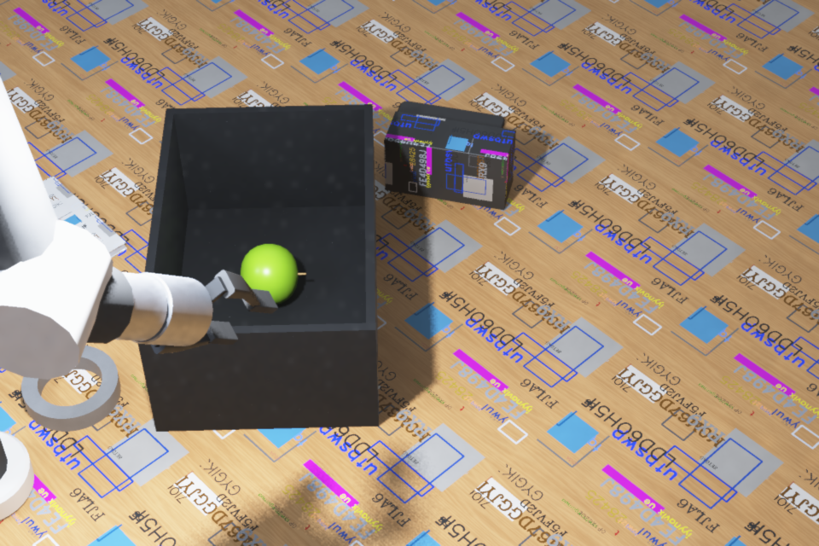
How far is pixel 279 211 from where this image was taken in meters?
2.011

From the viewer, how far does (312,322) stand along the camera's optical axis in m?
1.874

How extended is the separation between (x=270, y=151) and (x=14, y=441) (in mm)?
497

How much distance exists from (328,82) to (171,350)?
906 millimetres

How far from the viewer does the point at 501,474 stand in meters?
1.716

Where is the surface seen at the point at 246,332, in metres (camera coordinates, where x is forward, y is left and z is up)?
(1.641, 0.177, -0.064)

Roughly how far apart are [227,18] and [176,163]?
0.475 m

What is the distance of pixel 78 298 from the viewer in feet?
3.779

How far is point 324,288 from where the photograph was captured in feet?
6.276

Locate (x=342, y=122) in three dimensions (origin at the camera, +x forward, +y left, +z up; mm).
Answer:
(1911, 85, 191)

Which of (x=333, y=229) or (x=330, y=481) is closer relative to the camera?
(x=330, y=481)

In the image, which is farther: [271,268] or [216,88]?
[216,88]

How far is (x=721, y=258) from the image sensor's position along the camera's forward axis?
6.398ft

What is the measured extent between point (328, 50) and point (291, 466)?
30.05 inches

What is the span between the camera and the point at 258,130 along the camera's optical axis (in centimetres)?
191.7

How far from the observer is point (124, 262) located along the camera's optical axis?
6.403ft

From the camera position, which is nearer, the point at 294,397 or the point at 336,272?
the point at 294,397
